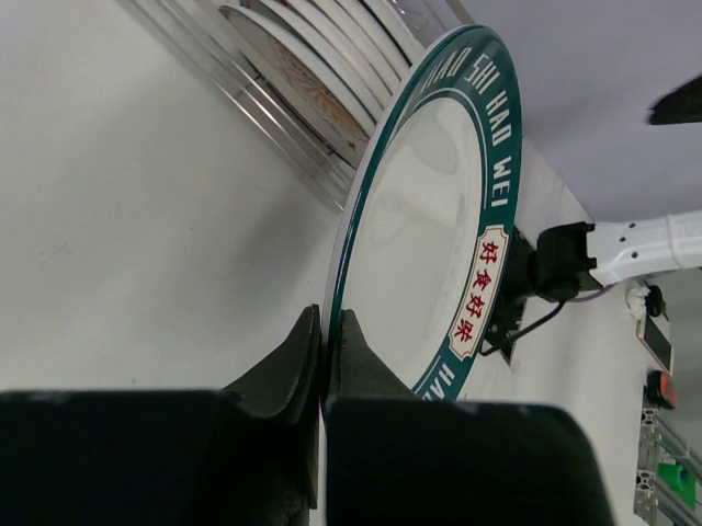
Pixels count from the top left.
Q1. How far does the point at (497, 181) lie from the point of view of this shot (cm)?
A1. 24.7 cm

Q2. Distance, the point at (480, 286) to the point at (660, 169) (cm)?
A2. 62.8 cm

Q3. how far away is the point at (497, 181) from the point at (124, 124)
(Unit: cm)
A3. 31.5 cm

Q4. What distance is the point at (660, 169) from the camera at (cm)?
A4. 69.3 cm

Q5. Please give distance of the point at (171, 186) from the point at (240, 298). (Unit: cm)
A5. 11.8 cm

